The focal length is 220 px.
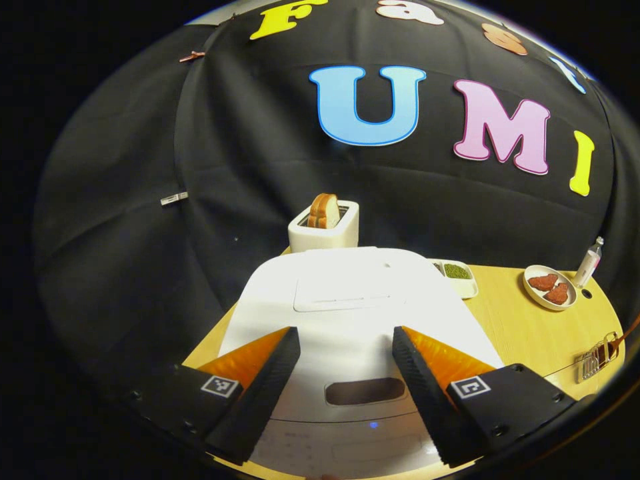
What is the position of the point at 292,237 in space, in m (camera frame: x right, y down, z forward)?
(-0.057, -0.006, 0.436)

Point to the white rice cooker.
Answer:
(343, 299)

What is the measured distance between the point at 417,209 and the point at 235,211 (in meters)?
0.585

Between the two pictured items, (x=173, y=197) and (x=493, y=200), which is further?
(x=173, y=197)

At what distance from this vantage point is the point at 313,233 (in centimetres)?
41.8

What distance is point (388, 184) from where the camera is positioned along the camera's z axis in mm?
548

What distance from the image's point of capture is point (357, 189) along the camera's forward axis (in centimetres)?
58.1

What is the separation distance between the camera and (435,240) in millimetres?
576

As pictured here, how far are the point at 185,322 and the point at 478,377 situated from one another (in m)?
0.935

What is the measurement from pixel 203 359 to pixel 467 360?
0.397 m

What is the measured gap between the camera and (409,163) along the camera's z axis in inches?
19.82

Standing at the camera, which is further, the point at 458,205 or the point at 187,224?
the point at 187,224

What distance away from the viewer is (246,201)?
679 mm

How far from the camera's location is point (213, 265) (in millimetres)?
755

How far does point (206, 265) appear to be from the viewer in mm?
745

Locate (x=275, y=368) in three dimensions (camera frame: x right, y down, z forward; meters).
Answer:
(-0.028, 0.082, 0.100)

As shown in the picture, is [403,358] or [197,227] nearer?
[403,358]

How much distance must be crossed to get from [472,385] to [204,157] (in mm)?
824

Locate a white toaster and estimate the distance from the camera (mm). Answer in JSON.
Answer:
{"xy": [324, 239], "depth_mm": 414}
